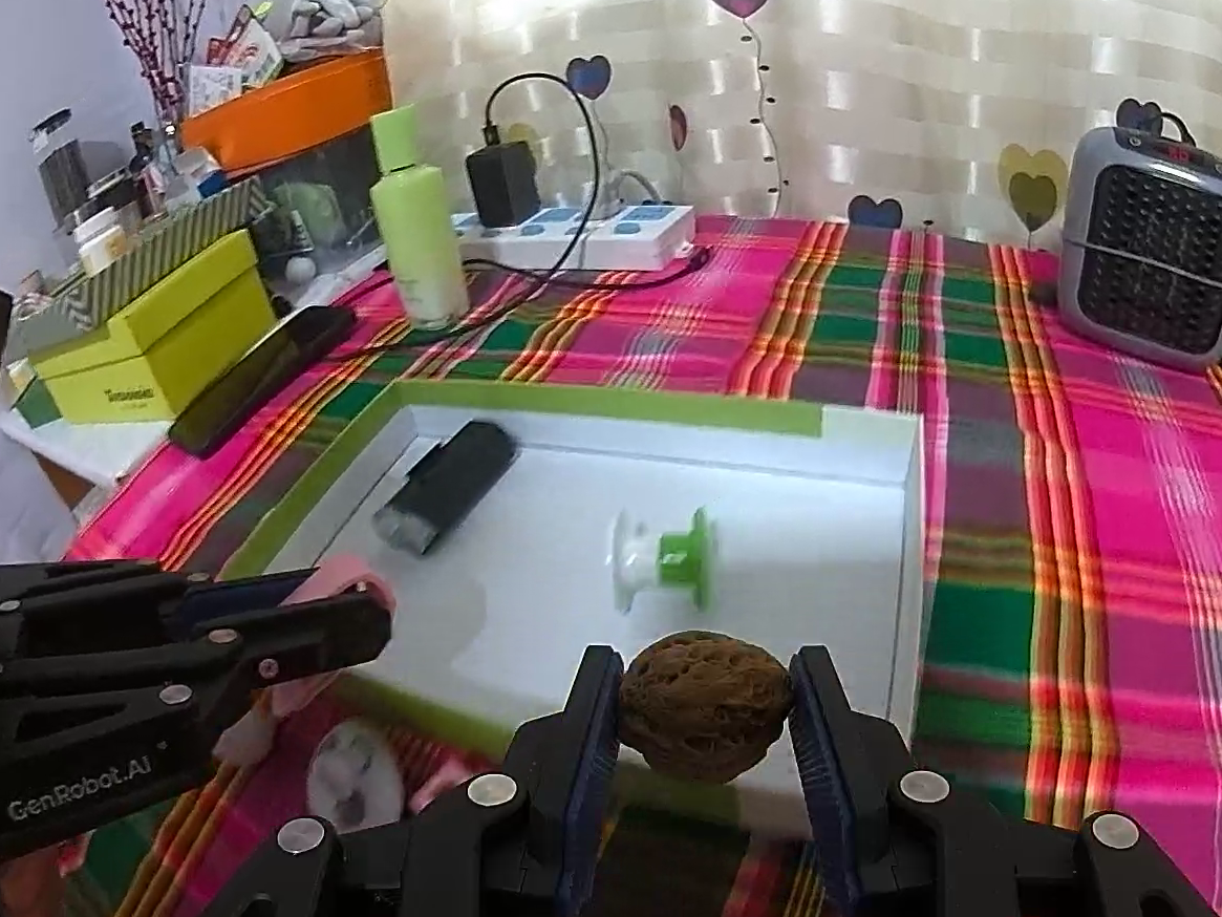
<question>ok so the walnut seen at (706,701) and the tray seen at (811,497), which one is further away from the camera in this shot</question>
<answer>The tray</answer>
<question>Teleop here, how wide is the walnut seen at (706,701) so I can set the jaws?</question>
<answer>0.028 m</answer>
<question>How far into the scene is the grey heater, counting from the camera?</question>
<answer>0.258 m</answer>
